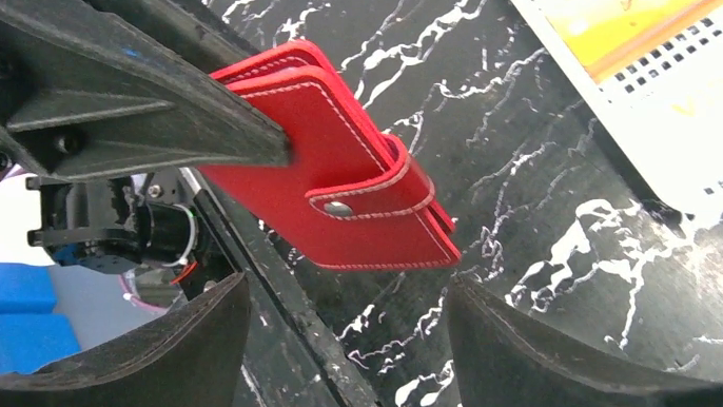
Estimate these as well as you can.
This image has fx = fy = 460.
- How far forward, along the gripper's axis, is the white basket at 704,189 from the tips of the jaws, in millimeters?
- Looks like 89 millimeters.
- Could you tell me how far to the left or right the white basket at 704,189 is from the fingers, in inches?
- I'd say 7.7 inches right.
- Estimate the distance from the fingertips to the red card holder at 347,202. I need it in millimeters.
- It's 26 millimeters.
